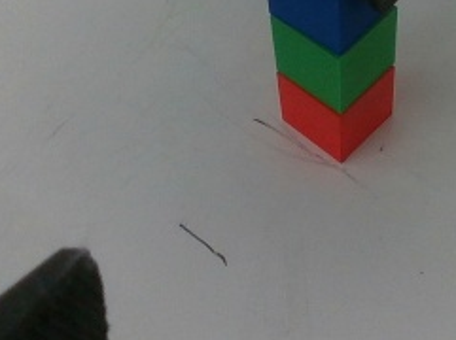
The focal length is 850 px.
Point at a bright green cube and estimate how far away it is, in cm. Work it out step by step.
Location: (333, 76)
Edges: (276, 67), (393, 58)
Size in pixels = √((393 - 276)² + (67 - 58)²) = 117 px
True size ≈ 6.7 cm
Distance from the camera = focal length × true size / size in pixels = 850 × 6.7 / 117 = 48.7 cm
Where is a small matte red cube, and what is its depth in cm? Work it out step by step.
Location: (333, 129)
Edges: (284, 119), (390, 113)
Size in pixels = √((390 - 284)² + (119 - 113)²) = 106 px
True size ≈ 6.6 cm
Distance from the camera = focal length × true size / size in pixels = 850 × 6.6 / 106 = 52.9 cm
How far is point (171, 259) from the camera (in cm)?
49.1
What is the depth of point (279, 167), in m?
0.526
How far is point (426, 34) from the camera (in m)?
0.586
